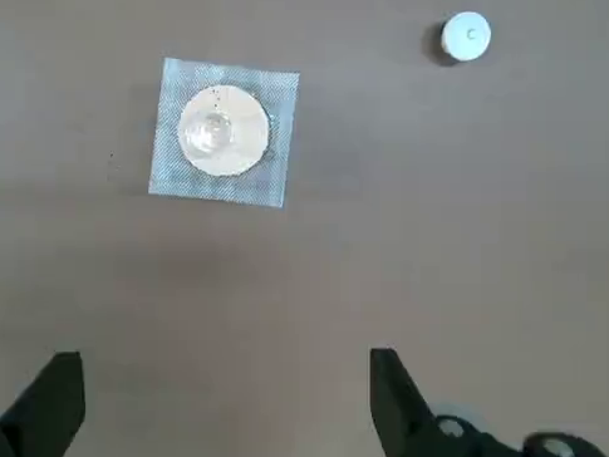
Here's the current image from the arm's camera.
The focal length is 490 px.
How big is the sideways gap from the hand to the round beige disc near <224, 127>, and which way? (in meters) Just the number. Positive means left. +0.023
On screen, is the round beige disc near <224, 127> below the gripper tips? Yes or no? No
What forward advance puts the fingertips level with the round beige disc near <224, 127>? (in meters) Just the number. 0.297
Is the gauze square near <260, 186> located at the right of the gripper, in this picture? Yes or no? Yes
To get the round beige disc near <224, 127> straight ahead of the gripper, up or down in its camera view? up
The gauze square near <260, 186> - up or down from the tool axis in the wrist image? up
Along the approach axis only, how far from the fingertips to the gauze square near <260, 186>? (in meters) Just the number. 0.305
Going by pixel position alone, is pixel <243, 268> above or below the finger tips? Above
